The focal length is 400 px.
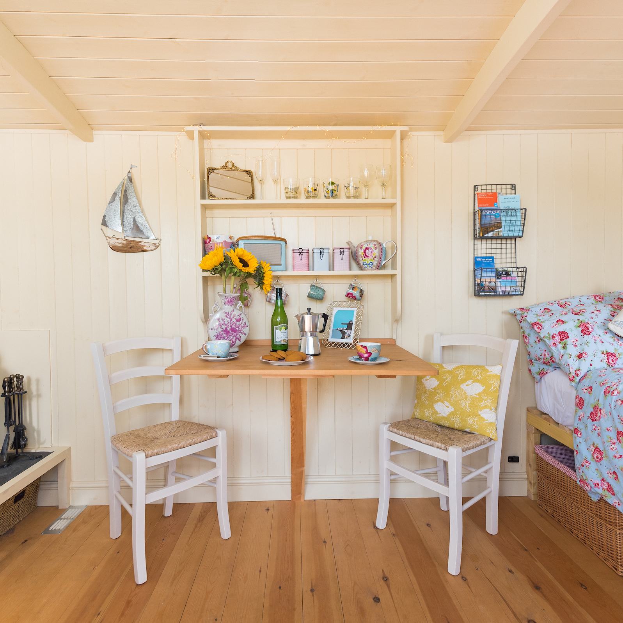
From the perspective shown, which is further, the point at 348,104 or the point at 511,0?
the point at 348,104

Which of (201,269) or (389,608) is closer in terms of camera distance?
(389,608)

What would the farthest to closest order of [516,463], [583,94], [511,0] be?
[516,463] → [583,94] → [511,0]

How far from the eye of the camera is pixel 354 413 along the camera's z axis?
2.36 meters

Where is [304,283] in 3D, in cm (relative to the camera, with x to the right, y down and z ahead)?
(-4, -17, 233)

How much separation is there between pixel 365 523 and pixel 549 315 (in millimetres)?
1463

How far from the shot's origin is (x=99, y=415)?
2301mm

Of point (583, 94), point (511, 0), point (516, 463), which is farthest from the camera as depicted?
point (516, 463)

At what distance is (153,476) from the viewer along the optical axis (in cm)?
230

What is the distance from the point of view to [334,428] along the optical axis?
92.6 inches

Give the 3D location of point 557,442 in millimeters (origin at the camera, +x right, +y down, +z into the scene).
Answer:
(1449, 773, 2332)

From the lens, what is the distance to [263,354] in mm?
2025

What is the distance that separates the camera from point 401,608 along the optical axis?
149 cm

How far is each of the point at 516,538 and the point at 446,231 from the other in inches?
64.4

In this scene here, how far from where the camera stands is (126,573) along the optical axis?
5.60 feet

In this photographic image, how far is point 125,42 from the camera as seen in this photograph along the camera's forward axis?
1.59m

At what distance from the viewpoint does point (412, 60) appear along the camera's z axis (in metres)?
1.72

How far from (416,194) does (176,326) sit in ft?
5.25

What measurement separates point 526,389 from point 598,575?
949 millimetres

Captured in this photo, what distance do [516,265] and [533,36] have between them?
124cm

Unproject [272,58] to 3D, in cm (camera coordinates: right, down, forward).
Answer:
(-17, -108, 170)

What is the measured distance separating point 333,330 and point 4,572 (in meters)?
1.85
